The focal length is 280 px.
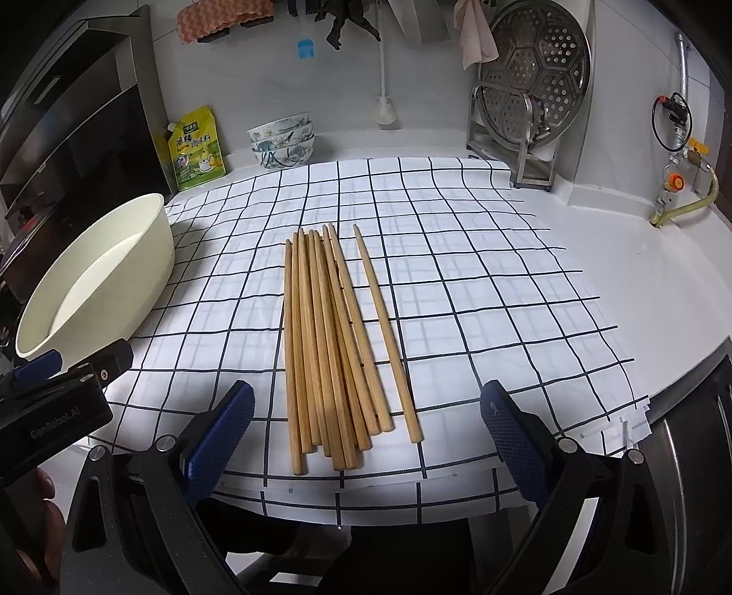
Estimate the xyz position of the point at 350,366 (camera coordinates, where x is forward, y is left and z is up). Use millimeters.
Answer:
(190, 12, -37)

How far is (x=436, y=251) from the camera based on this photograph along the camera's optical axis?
273mm

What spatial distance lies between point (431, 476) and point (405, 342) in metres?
0.10

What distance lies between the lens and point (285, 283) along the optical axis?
248 mm

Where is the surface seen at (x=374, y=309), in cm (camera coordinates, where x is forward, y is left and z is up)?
(22.7, -0.6, 0.2)

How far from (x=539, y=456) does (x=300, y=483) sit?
132mm

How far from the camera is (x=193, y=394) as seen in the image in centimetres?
17.7

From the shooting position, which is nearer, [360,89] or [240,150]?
[360,89]

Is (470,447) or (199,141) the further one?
(199,141)

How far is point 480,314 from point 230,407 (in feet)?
0.64

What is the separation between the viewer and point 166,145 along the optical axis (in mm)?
416

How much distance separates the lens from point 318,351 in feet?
0.63

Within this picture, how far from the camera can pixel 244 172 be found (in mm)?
497

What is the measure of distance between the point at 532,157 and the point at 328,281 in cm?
37.9

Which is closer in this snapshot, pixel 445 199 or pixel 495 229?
pixel 495 229

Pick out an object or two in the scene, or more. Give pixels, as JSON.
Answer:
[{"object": "white worktop", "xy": [641, 256]}]

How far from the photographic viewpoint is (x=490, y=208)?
0.33m

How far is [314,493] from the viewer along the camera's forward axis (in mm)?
137
